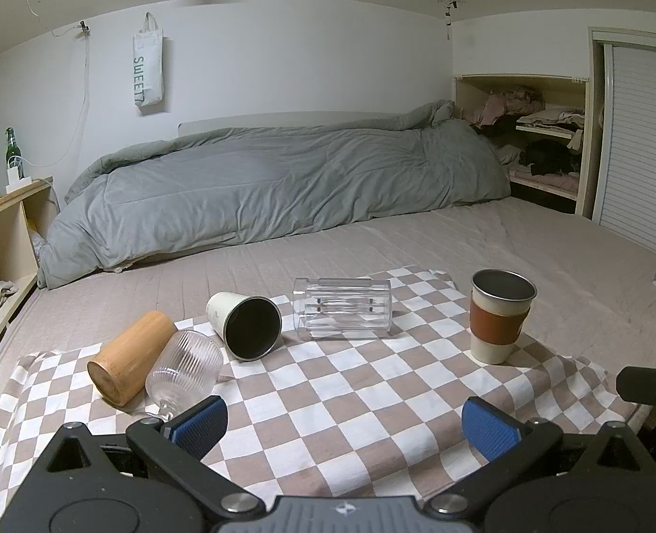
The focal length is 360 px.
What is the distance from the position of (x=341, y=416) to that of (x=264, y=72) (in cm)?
142.7

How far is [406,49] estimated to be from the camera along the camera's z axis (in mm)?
1534

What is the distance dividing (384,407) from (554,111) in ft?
5.641

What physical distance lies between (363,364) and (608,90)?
1470 millimetres

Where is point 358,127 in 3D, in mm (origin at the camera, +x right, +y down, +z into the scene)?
(127, -618, 1492)

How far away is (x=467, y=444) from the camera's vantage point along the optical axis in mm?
329

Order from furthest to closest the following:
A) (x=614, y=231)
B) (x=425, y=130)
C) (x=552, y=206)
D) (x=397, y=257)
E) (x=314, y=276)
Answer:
(x=425, y=130) > (x=552, y=206) > (x=614, y=231) > (x=397, y=257) > (x=314, y=276)

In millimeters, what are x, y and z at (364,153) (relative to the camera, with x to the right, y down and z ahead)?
(138, -454, 1370)

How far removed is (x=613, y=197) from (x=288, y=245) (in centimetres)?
128.4

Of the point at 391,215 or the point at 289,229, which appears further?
the point at 391,215

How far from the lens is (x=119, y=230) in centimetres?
93.7

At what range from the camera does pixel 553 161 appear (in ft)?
4.709

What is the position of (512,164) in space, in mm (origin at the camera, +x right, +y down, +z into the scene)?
(925, -550, 1601)

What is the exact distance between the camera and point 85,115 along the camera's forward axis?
107.9 cm

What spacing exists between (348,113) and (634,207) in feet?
4.229

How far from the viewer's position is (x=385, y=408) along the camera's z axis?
35.9 centimetres

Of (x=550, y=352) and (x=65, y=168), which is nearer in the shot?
(x=550, y=352)

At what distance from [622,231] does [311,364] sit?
4.534 feet

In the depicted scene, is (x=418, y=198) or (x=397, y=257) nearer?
(x=397, y=257)

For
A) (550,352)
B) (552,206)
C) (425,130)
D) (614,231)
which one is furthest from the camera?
(425,130)

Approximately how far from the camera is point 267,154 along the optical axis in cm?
126.3

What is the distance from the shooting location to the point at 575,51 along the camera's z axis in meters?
1.004

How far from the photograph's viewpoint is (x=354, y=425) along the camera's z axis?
0.339 metres
